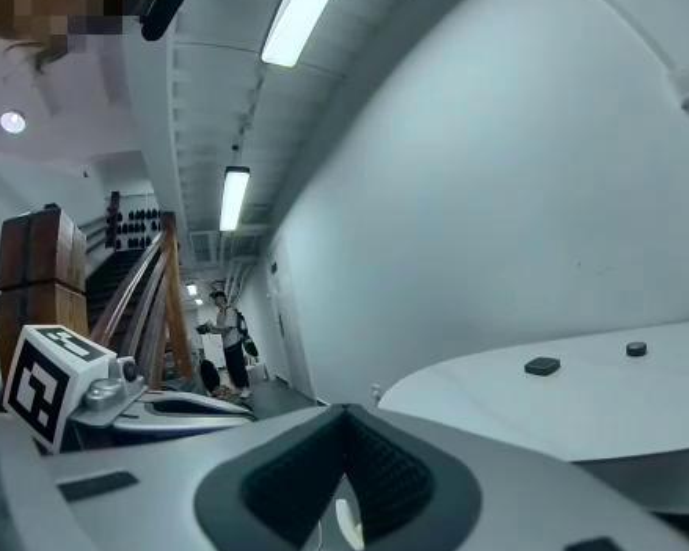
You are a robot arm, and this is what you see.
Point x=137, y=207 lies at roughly 187 inches from the camera.
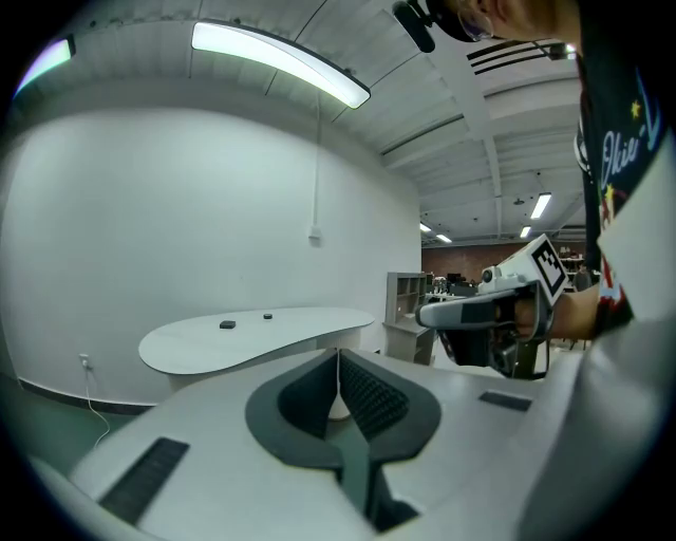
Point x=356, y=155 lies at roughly 61 inches from the camera.
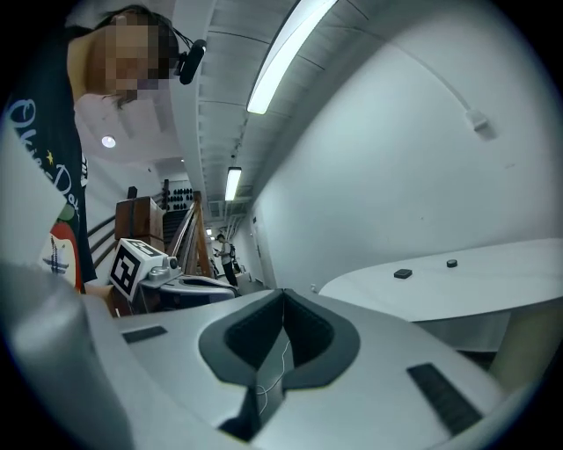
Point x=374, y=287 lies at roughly 19 inches from the camera.
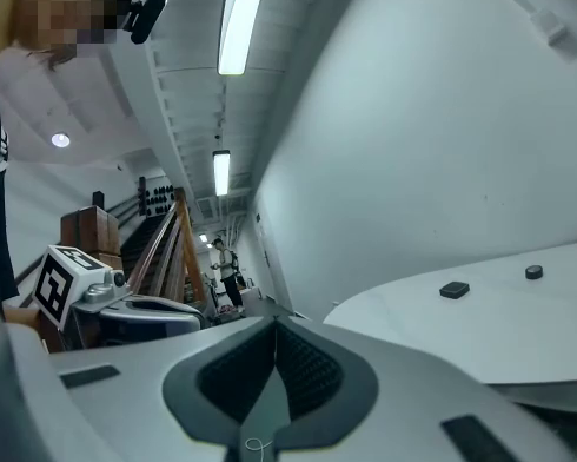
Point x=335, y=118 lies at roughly 41 inches from the camera.
